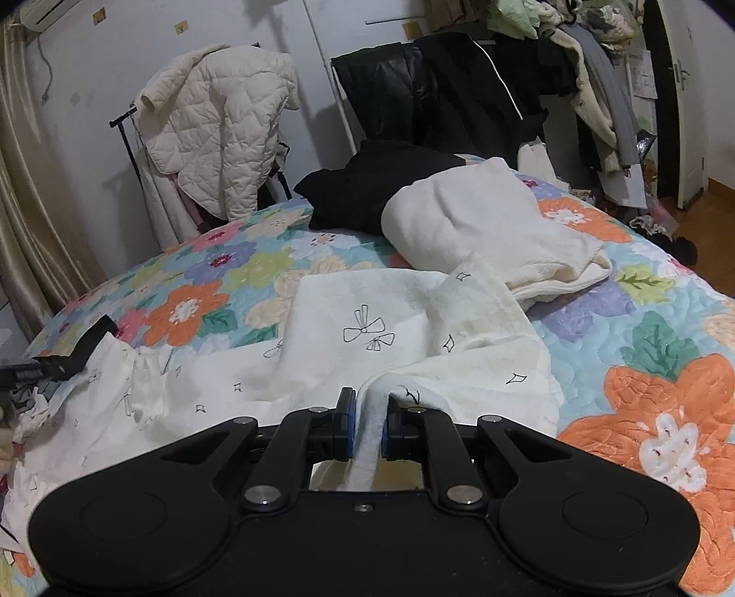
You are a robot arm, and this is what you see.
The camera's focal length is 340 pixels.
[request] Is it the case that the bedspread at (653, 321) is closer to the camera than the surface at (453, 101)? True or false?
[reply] True
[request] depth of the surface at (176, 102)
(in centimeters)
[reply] I'd say 81.7 cm.
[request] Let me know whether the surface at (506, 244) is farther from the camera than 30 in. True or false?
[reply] False
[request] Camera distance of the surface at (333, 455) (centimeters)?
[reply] Looks like 9.6 cm.
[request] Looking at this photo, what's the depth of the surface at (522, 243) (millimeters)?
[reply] Looks like 286 mm.
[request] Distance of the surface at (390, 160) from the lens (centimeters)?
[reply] About 55.2 cm from the camera.
